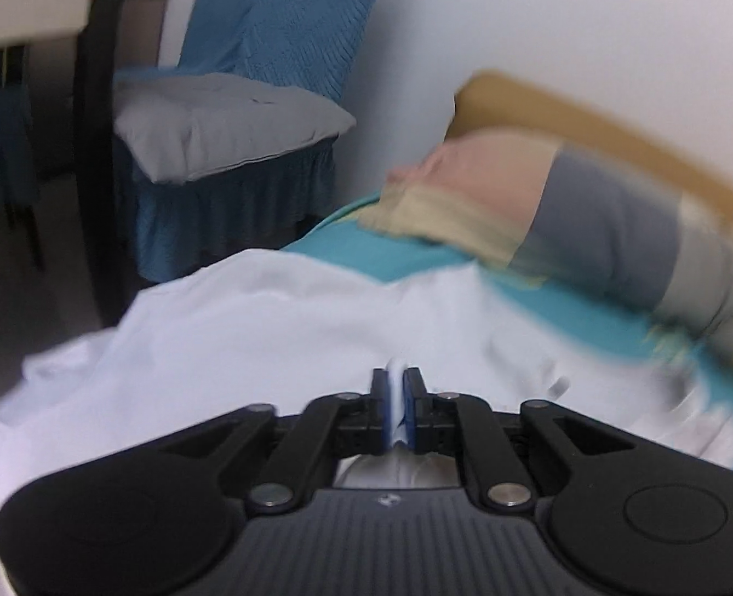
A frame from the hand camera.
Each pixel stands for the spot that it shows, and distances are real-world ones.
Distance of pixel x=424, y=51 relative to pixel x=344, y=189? The actual distance between pixel x=344, y=189 and pixel x=424, y=51 is close to 15.8 inches.
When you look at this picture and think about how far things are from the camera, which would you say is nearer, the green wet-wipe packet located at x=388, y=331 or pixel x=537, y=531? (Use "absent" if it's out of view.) absent
